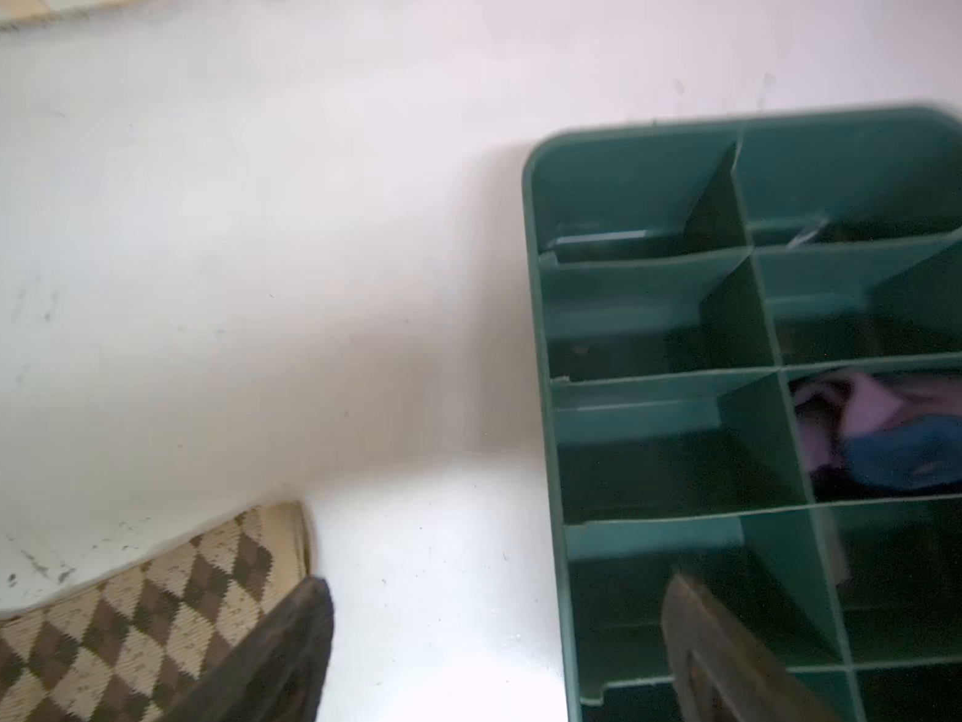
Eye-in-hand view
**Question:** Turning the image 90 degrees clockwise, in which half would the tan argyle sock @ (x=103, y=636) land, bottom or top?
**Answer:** top

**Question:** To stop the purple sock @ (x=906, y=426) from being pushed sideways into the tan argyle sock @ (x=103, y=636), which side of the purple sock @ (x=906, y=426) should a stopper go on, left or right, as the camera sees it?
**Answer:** left

